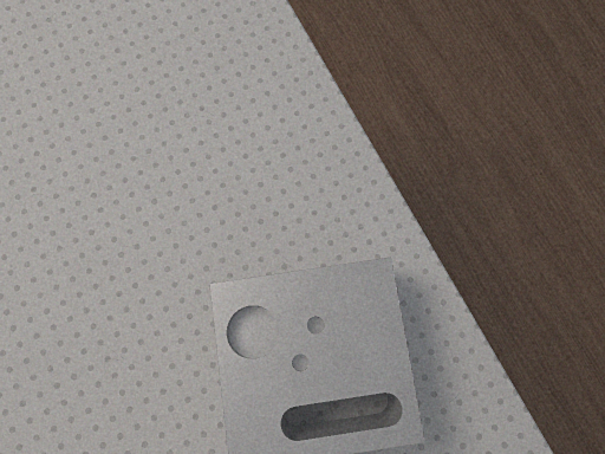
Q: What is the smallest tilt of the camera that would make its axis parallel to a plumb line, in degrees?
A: 12°
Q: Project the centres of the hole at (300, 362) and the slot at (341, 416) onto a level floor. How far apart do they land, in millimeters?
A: 54 mm
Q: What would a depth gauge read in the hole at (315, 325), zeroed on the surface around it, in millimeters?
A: 10 mm
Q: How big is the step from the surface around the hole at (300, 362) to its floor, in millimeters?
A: 9 mm
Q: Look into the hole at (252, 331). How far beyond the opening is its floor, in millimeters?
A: 14 mm
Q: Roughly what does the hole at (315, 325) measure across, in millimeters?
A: 15 mm
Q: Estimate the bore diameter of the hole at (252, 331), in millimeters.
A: 44 mm
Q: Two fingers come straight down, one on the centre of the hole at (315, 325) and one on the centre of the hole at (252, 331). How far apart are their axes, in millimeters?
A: 53 mm
